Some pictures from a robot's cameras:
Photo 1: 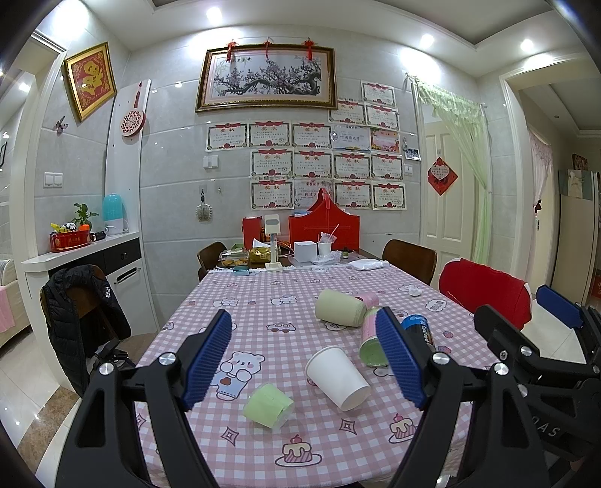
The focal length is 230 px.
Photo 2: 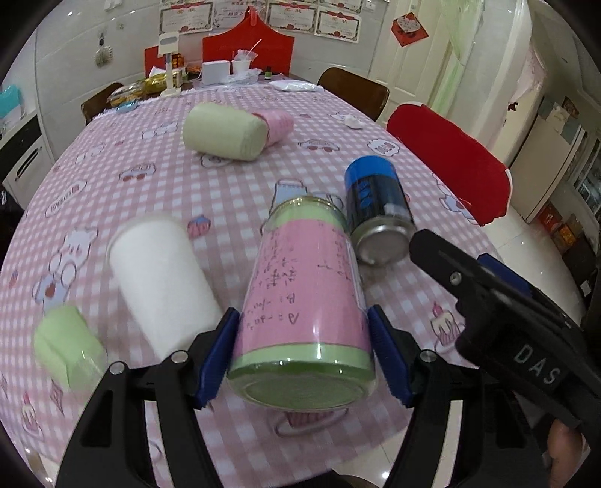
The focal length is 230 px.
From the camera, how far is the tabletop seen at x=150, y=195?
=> 9.5 inches.
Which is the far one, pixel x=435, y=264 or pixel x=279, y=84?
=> Pixel x=279, y=84.
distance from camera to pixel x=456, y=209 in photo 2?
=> 12.9 inches.
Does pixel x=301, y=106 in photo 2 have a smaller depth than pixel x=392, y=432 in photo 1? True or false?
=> False.
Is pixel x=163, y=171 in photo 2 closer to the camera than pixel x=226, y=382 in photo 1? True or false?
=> True.
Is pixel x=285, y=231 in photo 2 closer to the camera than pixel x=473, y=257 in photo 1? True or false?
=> True.
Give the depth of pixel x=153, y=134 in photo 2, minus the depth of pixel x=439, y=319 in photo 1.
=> -6.6 inches.
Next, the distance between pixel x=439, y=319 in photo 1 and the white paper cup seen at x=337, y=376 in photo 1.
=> 15.1 inches.
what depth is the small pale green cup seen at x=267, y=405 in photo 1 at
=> 9.3 inches.
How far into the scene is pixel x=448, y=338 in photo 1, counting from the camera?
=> 16.6 inches.
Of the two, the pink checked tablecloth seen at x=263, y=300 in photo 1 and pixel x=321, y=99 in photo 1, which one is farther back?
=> Pixel x=321, y=99 in photo 1.
